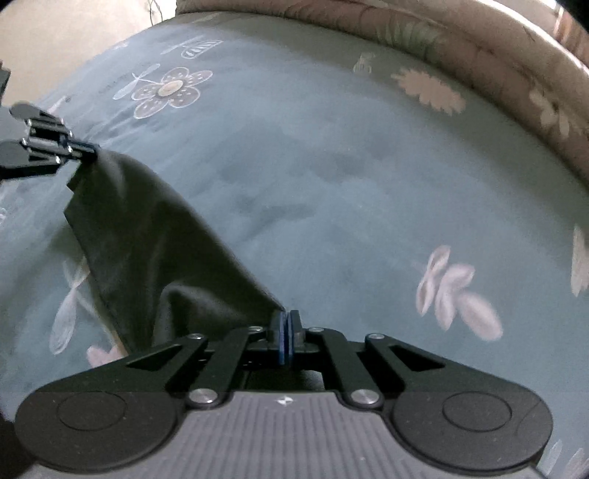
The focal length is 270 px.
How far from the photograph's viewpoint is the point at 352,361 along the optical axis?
0.076 m

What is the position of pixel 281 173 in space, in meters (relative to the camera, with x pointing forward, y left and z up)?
(0.297, 0.008, 0.089)

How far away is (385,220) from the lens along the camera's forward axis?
26.9cm

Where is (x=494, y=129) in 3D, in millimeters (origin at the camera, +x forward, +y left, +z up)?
(343, -361, 217)

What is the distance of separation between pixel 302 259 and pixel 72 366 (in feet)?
0.888

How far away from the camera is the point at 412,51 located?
439 mm

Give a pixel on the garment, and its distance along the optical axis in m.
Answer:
(147, 243), 0.199 m

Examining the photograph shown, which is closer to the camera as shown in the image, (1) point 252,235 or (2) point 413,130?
(1) point 252,235

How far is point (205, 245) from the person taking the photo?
7.21 inches

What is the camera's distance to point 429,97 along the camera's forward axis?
37.2 centimetres

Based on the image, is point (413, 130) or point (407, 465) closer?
point (407, 465)

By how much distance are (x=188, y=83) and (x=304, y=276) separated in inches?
16.25

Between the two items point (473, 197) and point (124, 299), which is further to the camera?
point (473, 197)

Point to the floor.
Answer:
[55, 37]

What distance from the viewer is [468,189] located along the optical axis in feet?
0.931

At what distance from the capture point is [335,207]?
0.909 ft

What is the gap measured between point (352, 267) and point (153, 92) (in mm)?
469

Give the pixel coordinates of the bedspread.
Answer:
(350, 184)

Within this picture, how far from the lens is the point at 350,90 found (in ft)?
1.221

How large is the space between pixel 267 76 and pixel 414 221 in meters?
0.341
